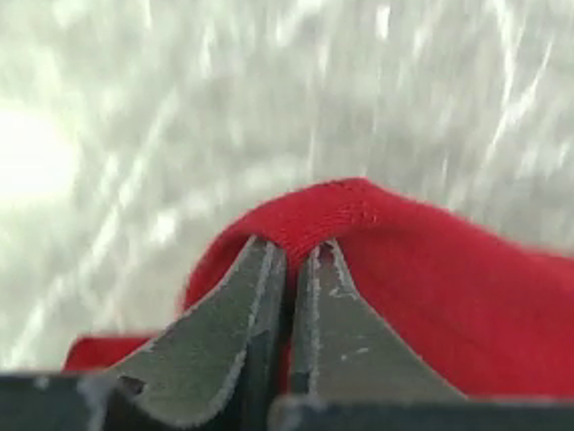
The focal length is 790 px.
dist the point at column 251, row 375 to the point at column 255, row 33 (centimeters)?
40.6

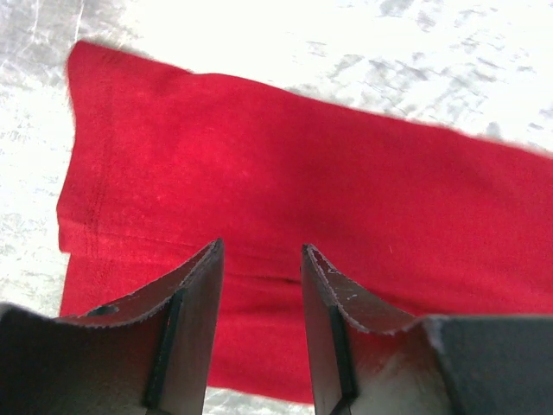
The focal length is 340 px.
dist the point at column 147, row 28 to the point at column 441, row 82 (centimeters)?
18.5

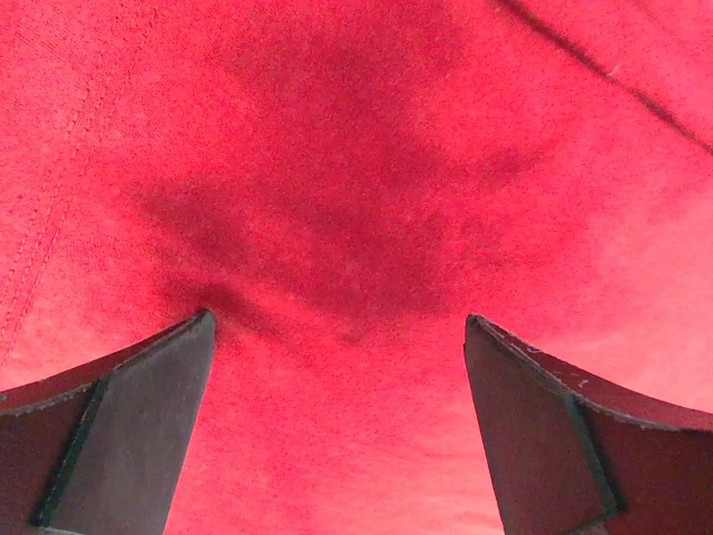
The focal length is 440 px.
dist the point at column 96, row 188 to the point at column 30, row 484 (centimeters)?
8.2

